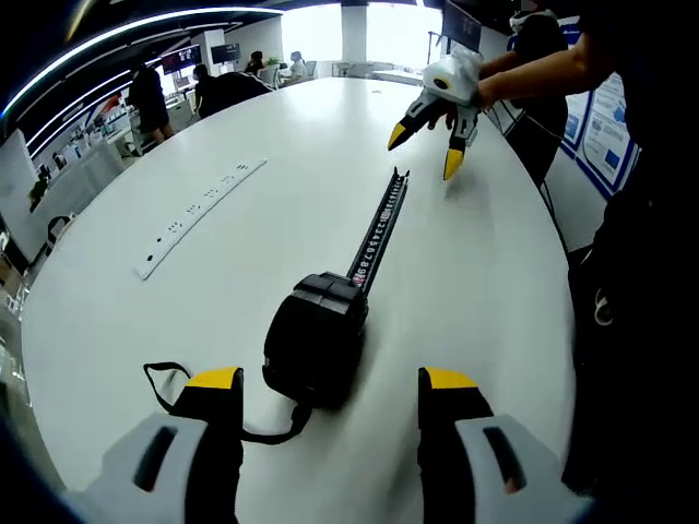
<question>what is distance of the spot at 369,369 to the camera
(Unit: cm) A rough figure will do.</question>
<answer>Approx. 17 centimetres</answer>
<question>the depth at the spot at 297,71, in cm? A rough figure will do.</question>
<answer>Approx. 349 centimetres</answer>
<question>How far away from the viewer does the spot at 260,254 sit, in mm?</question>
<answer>Approx. 245 millimetres</answer>
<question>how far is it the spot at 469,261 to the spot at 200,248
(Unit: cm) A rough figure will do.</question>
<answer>Approx. 33 centimetres</answer>
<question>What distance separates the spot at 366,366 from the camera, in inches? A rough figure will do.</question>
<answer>Approx. 7 inches</answer>
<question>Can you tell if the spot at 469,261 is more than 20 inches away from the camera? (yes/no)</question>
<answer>No</answer>
